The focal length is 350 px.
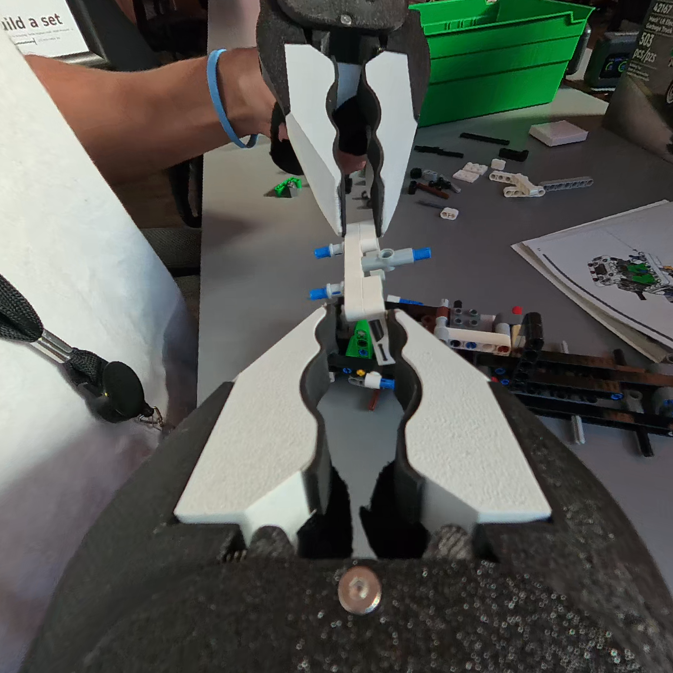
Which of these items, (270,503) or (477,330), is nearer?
(270,503)

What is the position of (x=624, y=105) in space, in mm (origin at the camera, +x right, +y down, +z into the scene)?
(351, -279, 403)

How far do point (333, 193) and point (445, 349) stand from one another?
0.362 feet

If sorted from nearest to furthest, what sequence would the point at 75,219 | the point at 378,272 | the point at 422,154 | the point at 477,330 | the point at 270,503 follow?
the point at 270,503 < the point at 378,272 < the point at 477,330 < the point at 75,219 < the point at 422,154

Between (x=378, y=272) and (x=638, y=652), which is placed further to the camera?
(x=378, y=272)

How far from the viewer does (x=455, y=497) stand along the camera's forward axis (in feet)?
0.207

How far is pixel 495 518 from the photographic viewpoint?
0.194ft

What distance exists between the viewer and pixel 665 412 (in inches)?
6.72

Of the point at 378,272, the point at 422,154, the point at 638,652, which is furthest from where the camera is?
the point at 422,154

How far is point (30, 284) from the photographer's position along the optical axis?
0.185 metres

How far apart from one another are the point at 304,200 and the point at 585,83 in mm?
534

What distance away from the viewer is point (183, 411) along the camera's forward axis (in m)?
0.273

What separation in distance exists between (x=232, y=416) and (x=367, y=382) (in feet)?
0.359

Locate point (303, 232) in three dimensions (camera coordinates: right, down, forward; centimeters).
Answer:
(-3.0, -10.1, 34.9)

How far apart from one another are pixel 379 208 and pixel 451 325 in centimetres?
7.1

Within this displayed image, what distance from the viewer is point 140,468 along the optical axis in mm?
75

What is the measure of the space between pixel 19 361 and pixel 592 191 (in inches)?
18.34

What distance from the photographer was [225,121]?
296mm

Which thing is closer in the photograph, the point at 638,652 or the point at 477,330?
the point at 638,652

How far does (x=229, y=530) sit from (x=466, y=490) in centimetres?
4.4

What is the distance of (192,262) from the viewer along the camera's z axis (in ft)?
1.369

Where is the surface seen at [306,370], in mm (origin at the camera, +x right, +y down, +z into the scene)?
(-8, 10, 99)

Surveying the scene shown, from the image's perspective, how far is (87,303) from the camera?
215mm
